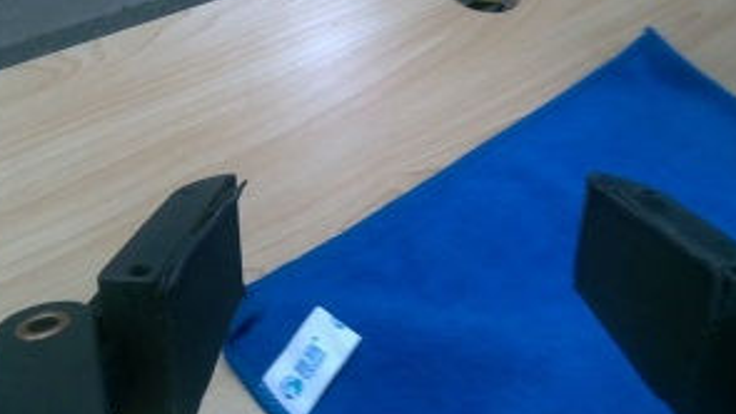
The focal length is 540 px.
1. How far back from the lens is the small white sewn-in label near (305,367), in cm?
19.7 centimetres
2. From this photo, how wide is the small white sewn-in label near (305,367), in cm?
2.1 centimetres
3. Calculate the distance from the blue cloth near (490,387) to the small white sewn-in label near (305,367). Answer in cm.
6.7 centimetres
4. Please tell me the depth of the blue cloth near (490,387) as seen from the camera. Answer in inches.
7.7 inches
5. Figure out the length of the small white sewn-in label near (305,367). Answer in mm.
36 millimetres
